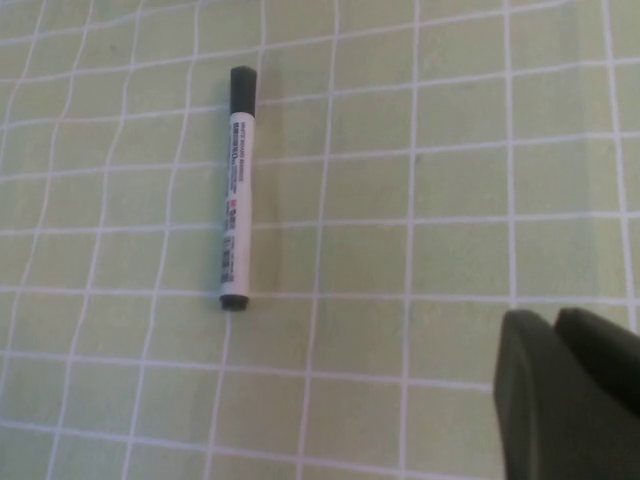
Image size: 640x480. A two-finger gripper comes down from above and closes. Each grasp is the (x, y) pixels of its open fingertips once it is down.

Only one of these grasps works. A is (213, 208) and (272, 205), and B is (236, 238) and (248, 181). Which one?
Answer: A

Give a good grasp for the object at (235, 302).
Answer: [[216, 188], [272, 179]]

